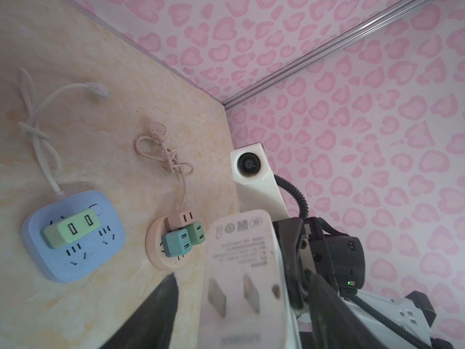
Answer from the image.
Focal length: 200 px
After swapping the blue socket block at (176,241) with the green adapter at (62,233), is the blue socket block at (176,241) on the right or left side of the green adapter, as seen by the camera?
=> Left.
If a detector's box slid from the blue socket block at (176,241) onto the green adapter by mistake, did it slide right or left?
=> Left.
